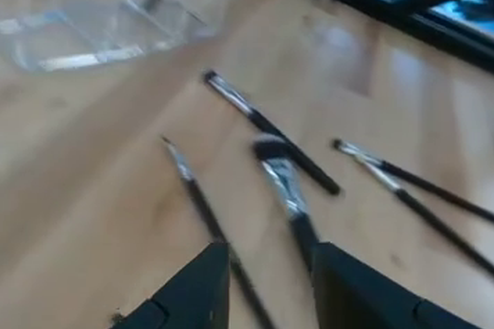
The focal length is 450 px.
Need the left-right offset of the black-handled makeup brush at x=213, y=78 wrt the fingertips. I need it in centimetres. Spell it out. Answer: left three centimetres
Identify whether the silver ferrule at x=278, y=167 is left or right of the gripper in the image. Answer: right
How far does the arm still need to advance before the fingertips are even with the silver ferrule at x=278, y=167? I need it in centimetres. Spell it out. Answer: seventeen centimetres
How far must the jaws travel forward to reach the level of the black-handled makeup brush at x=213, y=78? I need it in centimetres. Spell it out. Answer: twenty-five centimetres
